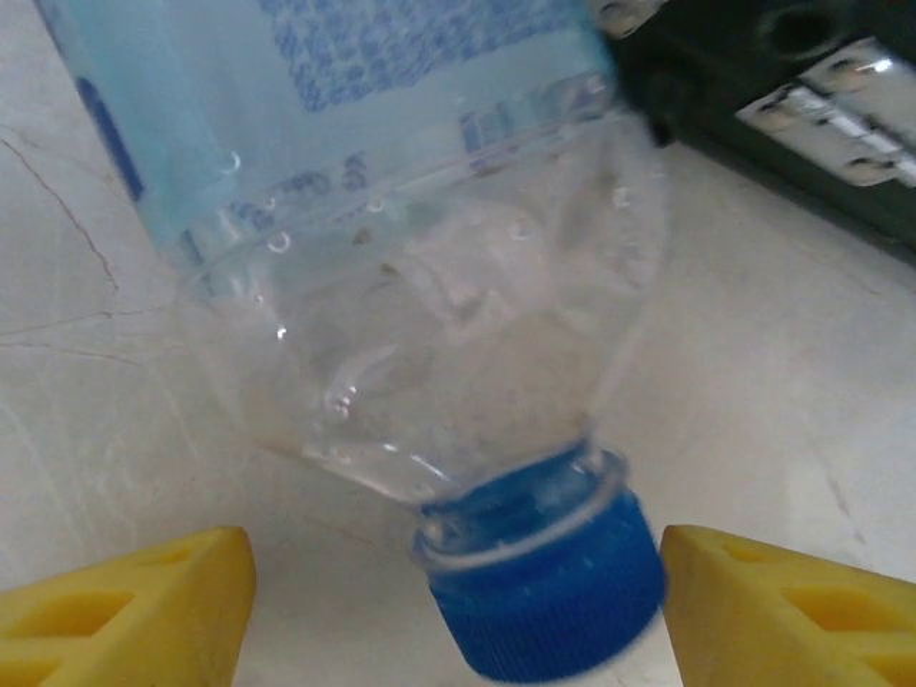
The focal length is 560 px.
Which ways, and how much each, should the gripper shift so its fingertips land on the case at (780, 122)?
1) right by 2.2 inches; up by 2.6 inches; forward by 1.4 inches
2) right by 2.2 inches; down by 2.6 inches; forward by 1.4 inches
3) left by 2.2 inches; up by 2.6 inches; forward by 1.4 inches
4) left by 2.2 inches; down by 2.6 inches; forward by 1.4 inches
1) right by 2.2 inches; up by 2.6 inches; forward by 1.4 inches
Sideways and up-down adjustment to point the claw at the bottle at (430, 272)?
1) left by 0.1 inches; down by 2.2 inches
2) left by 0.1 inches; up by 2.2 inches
2) left by 0.1 inches; up by 2.2 inches
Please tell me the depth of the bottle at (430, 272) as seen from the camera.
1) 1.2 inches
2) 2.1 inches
2) 2.1 inches
